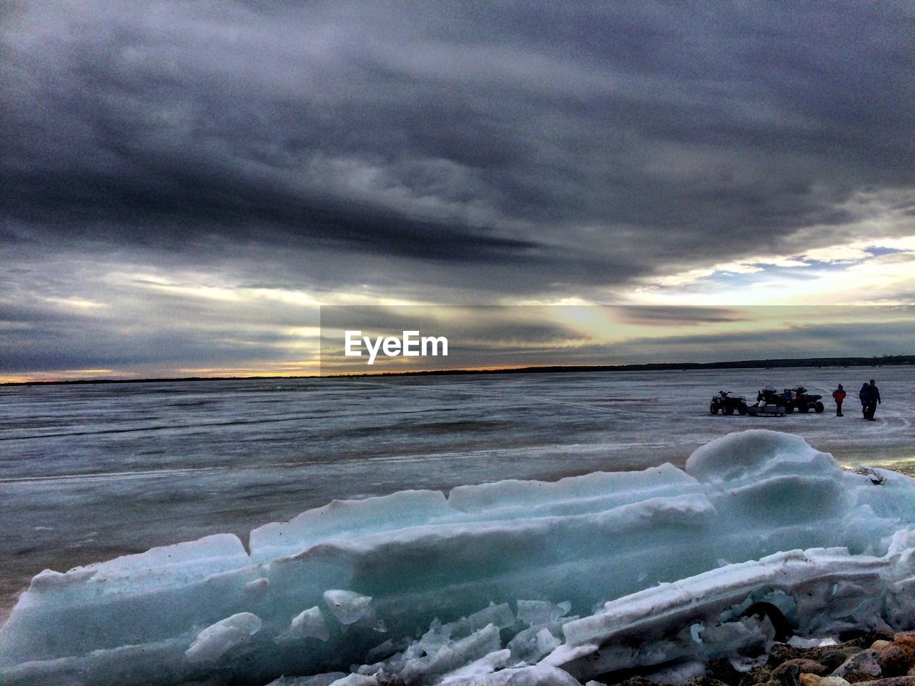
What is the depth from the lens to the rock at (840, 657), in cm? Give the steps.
Edges: (826, 671), (859, 646)
Real size parallel to the image plane ≈ 24.5 cm
Apparent size = sqrt((859 - 826)^2 + (671 - 646)^2) = 41 px
Focal length ≈ 560 px
Depth = focal length * real size / apparent size = 560 * 24.5 / 41 = 334.6 cm
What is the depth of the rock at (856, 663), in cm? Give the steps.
Edges: (831, 673), (880, 664)
Real size parallel to the image plane ≈ 26.4 cm
Apparent size = sqrt((880 - 831)^2 + (673 - 664)^2) = 50 px
Depth = focal length * real size / apparent size = 560 * 26.4 / 50 = 295.7 cm
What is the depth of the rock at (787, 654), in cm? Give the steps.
Edges: (767, 663), (813, 654)
Real size parallel to the image plane ≈ 29.1 cm
Apparent size = sqrt((813 - 767)^2 + (663 - 654)^2) = 47 px
Depth = focal length * real size / apparent size = 560 * 29.1 / 47 = 346.7 cm
